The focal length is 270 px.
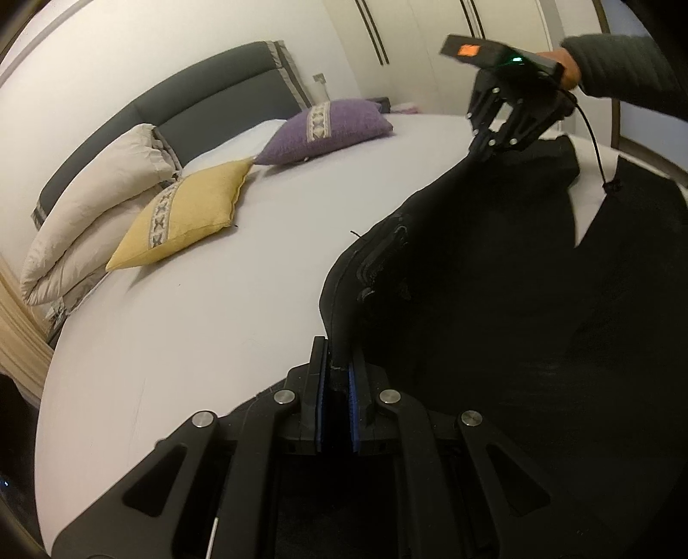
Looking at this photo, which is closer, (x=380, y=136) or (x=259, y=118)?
(x=380, y=136)

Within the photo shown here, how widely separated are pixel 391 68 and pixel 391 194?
218.9 cm

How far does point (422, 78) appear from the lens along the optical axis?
1606 millimetres

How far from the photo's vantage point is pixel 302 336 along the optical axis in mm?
326

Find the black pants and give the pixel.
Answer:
[537,301]

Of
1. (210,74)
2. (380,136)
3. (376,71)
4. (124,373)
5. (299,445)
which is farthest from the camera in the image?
(376,71)

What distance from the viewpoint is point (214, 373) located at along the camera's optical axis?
33.5cm

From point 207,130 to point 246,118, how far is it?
30.2 cm

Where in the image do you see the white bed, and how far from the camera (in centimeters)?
(180, 344), 40.1 centimeters

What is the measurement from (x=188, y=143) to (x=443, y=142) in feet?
5.427

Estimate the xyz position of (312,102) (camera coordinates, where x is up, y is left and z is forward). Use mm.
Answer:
(1677, 198, 1987)

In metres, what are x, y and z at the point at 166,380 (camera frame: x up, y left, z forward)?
(-0.149, 0.274, 0.357)

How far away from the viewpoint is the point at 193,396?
31.9cm

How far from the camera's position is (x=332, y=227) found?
0.457 metres

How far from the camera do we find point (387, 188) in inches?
19.06

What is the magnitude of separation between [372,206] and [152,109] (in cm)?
181.7

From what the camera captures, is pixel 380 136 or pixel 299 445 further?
pixel 380 136

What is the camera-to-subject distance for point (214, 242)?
602 mm

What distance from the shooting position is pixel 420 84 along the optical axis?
1666 millimetres
